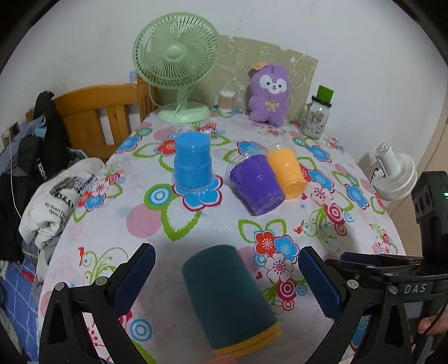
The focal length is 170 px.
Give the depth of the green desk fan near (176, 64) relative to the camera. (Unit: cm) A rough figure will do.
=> Roughly 31 cm from the viewpoint.
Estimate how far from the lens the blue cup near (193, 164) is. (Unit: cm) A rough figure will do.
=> Its depth is about 25 cm.
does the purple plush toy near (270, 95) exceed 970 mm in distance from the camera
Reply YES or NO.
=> NO
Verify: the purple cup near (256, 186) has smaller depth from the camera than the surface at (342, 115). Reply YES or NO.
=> YES
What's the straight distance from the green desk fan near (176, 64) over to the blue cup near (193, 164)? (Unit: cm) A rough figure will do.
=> ~28 cm
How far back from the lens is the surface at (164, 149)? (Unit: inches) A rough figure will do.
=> That's 14 in.
